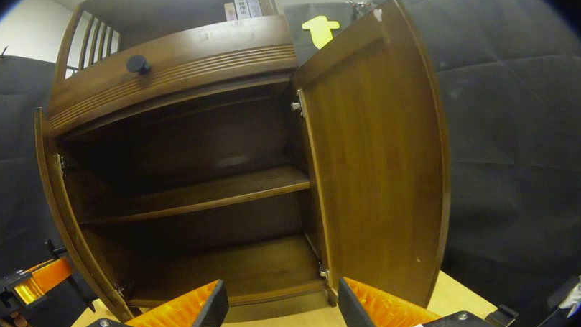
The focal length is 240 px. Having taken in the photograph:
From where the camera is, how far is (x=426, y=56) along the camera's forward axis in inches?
5.06

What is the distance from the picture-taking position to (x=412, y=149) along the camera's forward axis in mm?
166

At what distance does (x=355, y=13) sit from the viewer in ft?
3.428

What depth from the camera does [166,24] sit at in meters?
0.683

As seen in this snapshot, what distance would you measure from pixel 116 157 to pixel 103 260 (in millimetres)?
377

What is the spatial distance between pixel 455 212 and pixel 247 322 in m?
0.797

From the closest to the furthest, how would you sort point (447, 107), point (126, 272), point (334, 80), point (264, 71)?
1. point (334, 80)
2. point (264, 71)
3. point (126, 272)
4. point (447, 107)

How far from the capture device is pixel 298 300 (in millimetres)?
530

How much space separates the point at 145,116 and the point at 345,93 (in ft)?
1.307

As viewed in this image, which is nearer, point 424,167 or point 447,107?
point 424,167

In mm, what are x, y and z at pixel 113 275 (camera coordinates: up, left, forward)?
(-321, 464, 394)

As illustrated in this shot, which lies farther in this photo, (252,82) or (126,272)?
(126,272)

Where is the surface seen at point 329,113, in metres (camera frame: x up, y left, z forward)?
(0.076, -0.052, 0.299)

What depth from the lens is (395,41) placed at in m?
0.146

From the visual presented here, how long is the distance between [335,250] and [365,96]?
303mm

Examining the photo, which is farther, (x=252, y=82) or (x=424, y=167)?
(x=252, y=82)

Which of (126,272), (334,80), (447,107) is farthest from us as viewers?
(447,107)

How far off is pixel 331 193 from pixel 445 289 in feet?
1.515

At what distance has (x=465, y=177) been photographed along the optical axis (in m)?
0.621

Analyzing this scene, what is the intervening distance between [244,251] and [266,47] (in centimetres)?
66.6

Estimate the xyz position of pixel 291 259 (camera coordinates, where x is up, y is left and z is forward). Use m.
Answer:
(-0.311, -0.006, 0.607)

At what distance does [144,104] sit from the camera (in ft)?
1.123

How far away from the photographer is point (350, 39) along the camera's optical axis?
19.9cm
